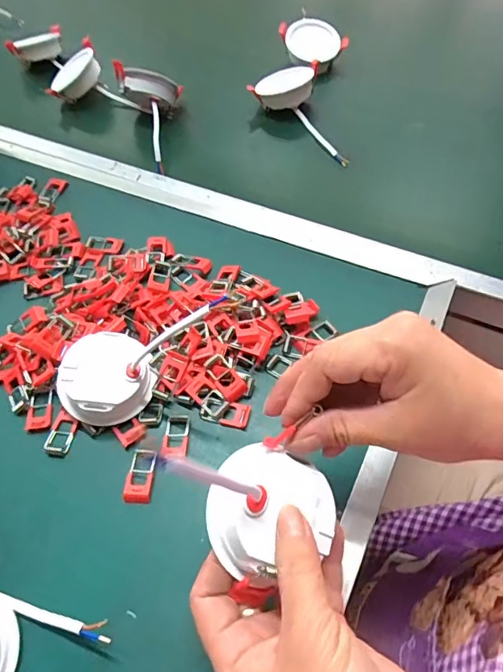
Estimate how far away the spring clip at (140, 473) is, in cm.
32.2
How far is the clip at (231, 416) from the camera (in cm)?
34.4
